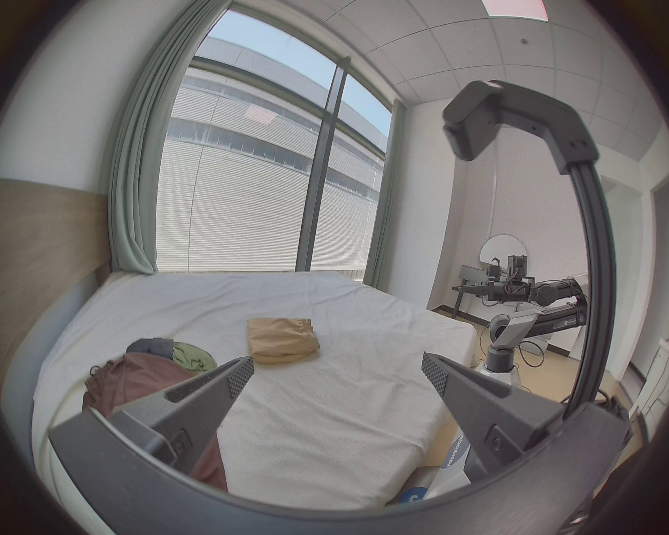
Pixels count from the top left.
Calculate the distance from the surface at (288, 123) to the surface at (203, 289). Report lengths in m. Leave out the unit. 1.594
Give the depth of the surface at (351, 262) relative to the camera. Report lengths in m. Leave out the unit. 2.254
how far apart the surface at (196, 273) and the surface at (271, 361)
Report lengths in m. Leave out the unit. 1.148
distance camera the surface at (418, 262)
Report lengths in m. Leave out the unit. 2.085
Which sits closer to the camera, the surface at (423, 319) or the surface at (196, 273), in this frame? surface at (423, 319)
